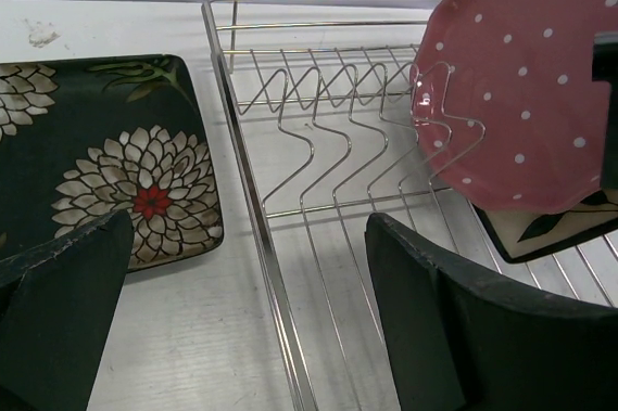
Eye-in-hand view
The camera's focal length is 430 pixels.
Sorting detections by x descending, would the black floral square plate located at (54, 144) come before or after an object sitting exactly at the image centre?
After
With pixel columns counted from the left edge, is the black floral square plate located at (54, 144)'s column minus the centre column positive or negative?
Negative
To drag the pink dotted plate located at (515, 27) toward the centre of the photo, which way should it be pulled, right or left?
Left
